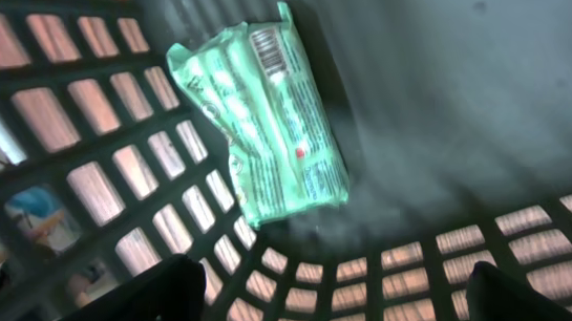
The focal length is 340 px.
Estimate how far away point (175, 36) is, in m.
0.207
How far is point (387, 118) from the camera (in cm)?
20.6
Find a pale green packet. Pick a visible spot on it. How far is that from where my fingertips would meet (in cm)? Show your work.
Where the fingertips would meet: at (330, 276), depth ≈ 9.5 cm
Pale green packet: at (245, 79), depth ≈ 18.9 cm
Forward = object depth − fingertip depth = 18.9 − 9.5 = 9.4 cm
Right of the fingertips ≈ -4.9 cm
Down from the fingertips ≈ -7.6 cm
Straight-line distance = √(forward² + right² + down²) = √(9.4² + (-4.9)² + (-7.6)²) = 13.0 cm
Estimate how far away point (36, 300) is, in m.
0.114
